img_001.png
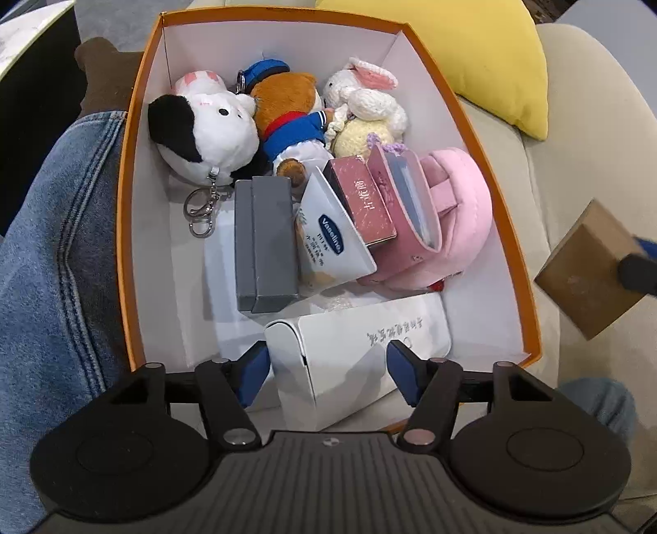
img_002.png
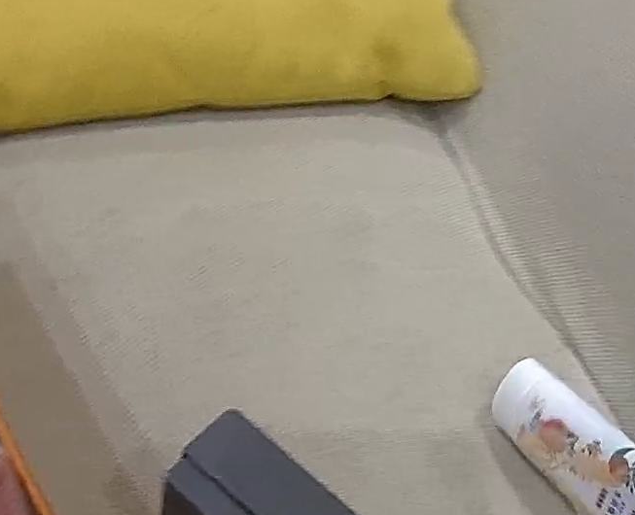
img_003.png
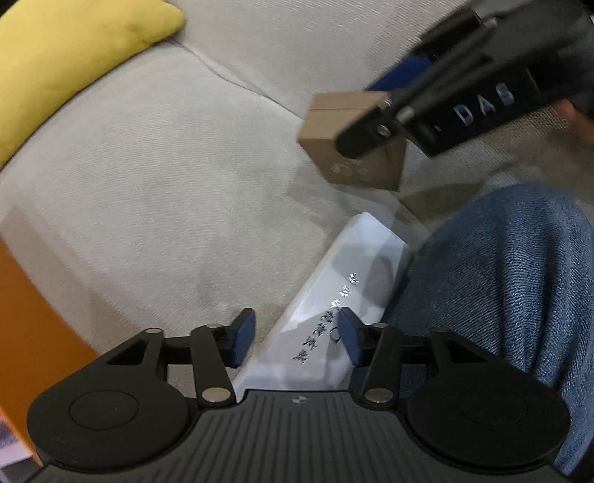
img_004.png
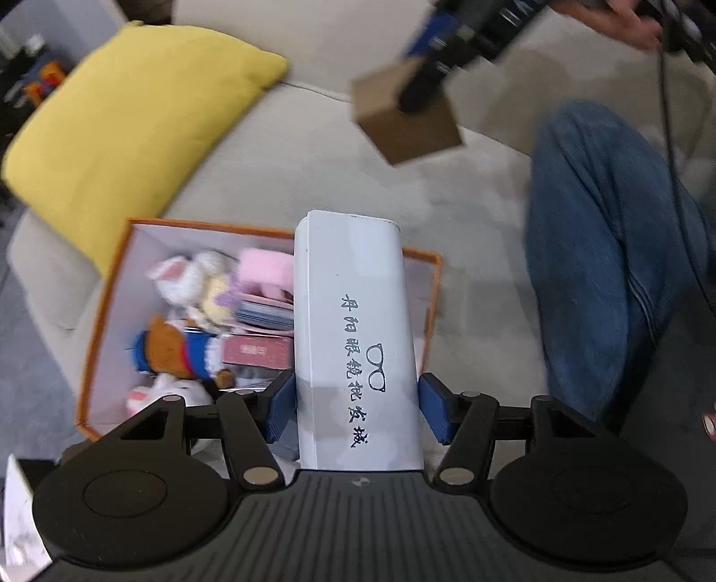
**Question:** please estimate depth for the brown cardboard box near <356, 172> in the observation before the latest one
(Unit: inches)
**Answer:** about 6.2 in

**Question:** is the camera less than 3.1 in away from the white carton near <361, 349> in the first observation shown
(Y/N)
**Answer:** N

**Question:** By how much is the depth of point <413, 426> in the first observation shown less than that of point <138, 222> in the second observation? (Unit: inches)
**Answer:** 12.3 in

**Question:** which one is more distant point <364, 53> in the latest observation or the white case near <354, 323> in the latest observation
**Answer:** point <364, 53> in the latest observation

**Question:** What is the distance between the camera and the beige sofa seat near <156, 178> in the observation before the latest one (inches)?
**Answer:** about 7.8 in

